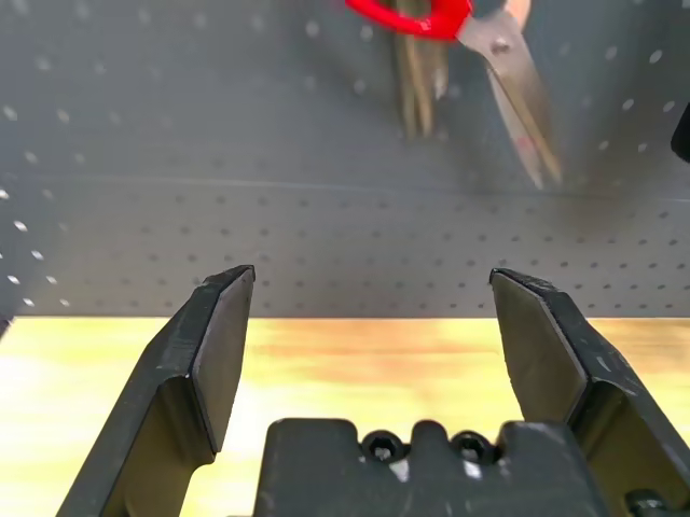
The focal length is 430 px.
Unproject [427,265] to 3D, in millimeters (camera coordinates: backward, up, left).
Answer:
(-299, -6, -61)

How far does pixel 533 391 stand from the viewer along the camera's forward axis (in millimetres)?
97

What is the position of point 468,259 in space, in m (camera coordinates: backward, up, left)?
(-0.298, -0.001, -0.090)

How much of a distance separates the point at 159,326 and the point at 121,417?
10.30 inches

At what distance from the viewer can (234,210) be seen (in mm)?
252

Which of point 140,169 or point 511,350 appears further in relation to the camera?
point 140,169

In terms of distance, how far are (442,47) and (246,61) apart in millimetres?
91

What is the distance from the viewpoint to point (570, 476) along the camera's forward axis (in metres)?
0.057

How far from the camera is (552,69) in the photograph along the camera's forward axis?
208mm

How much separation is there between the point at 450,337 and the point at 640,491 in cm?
27.3

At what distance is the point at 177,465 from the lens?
0.082 m

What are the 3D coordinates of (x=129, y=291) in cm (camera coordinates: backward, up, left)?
(-29.3, -2.4, 14.6)

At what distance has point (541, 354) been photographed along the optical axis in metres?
0.093

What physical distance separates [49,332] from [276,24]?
0.871 feet

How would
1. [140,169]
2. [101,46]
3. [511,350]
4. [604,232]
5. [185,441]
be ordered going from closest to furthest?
[185,441], [511,350], [101,46], [140,169], [604,232]

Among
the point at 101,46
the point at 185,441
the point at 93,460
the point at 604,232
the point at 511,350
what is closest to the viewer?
the point at 93,460

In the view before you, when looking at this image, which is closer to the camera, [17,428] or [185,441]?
[185,441]

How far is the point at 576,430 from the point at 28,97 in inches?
9.85

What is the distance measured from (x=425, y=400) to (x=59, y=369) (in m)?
0.249

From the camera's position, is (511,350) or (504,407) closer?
(511,350)

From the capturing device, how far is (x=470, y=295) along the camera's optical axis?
0.327 meters

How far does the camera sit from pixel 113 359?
293 millimetres

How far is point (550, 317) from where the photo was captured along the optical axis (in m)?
0.092
